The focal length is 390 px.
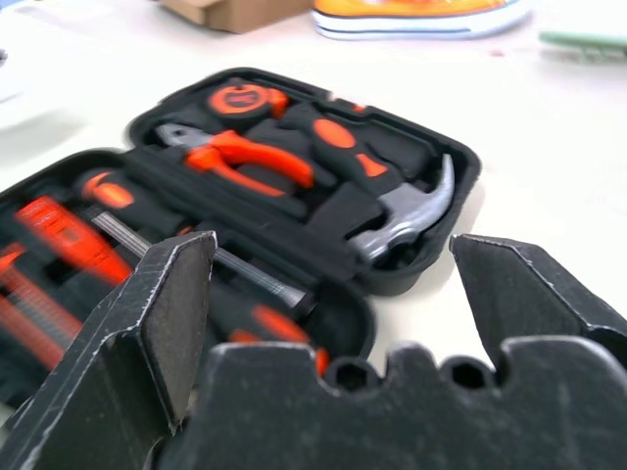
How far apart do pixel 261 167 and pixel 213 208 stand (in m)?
0.05

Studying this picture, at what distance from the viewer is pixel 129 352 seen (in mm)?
58

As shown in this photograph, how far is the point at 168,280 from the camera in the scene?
69 millimetres

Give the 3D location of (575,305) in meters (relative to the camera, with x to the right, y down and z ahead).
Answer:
(0.042, 0.012, 0.061)

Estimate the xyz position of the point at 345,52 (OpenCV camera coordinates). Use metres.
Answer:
(0.039, -0.199, 0.425)

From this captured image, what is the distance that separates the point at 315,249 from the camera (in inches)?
8.25

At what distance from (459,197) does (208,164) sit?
0.16 m

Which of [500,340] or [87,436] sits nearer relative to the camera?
[87,436]

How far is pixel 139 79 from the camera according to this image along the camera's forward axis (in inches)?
15.31

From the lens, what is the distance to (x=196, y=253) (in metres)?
0.09

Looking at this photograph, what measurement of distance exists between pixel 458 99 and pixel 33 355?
361mm

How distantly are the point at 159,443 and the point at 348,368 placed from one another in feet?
0.12

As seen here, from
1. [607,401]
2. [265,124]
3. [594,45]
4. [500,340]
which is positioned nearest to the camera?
[607,401]

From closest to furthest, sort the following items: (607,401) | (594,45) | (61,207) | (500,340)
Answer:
(607,401), (500,340), (61,207), (594,45)

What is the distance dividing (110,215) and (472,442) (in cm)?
23.2

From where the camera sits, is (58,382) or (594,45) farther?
(594,45)

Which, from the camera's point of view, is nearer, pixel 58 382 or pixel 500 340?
pixel 58 382

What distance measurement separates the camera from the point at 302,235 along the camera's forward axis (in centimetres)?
21.6

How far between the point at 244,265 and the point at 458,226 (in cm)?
13.6

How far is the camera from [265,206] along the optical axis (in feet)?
0.77

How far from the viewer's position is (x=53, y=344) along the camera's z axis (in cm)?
17.7

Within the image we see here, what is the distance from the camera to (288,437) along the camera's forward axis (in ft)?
0.14

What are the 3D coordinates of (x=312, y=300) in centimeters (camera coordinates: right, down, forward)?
(0.1, 3.4, 19.7)
